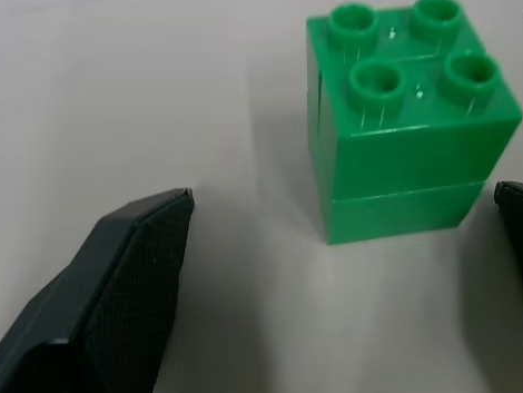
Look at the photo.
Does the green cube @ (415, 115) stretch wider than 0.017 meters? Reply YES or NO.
YES
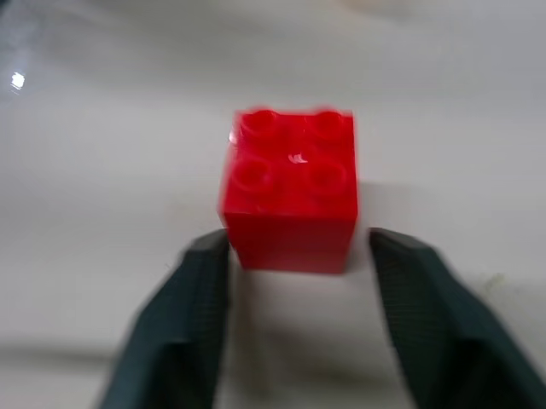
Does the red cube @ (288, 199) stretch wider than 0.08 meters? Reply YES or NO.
NO
